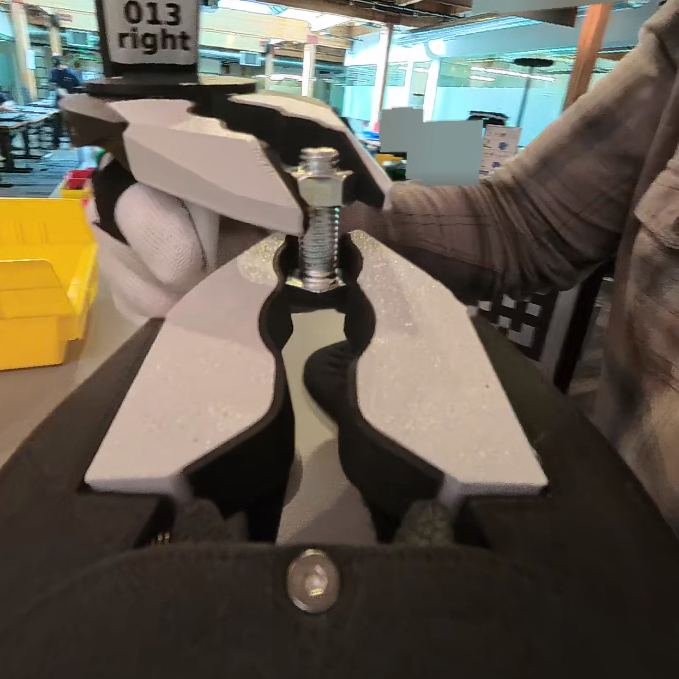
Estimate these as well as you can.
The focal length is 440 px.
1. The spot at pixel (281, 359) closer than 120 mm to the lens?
Yes.
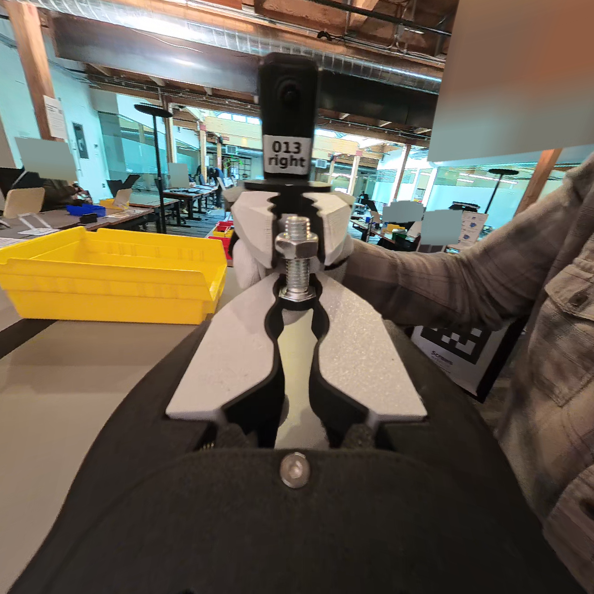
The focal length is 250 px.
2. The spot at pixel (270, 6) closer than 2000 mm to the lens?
No.
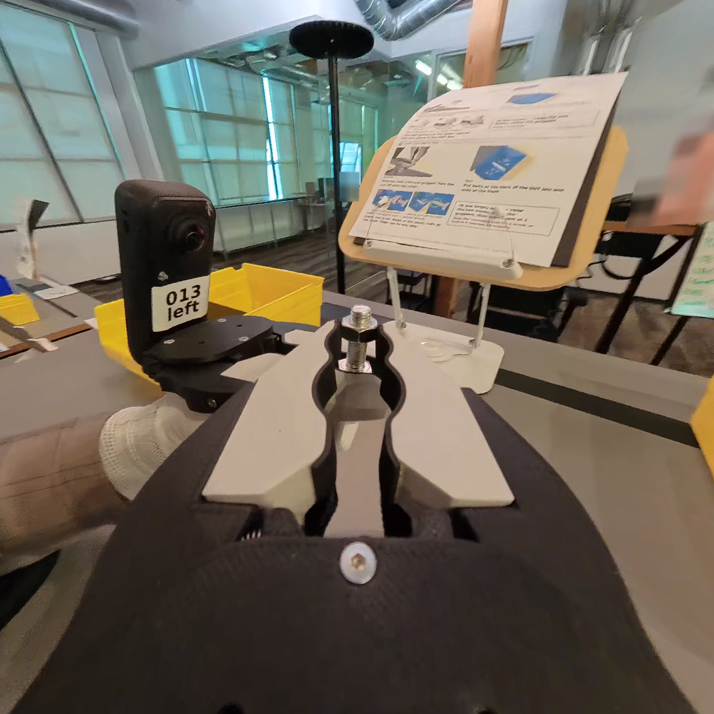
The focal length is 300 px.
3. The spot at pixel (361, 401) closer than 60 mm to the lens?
No.
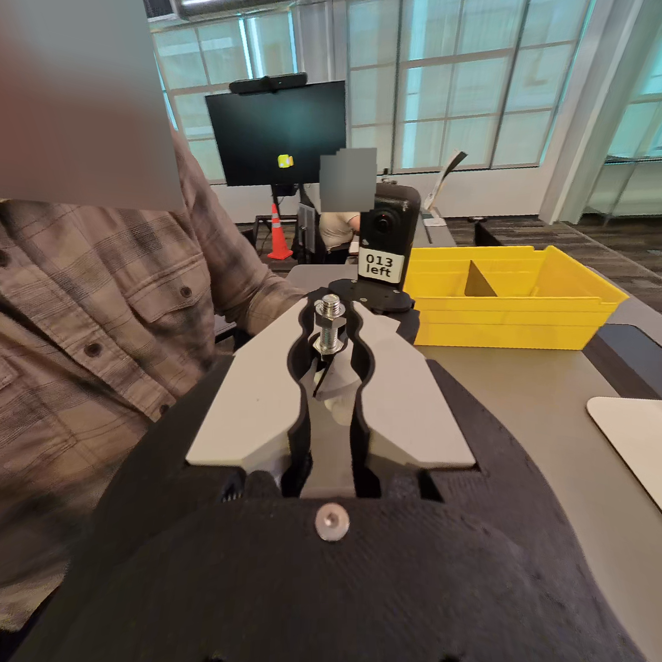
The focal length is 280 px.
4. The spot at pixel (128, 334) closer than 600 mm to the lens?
Yes.
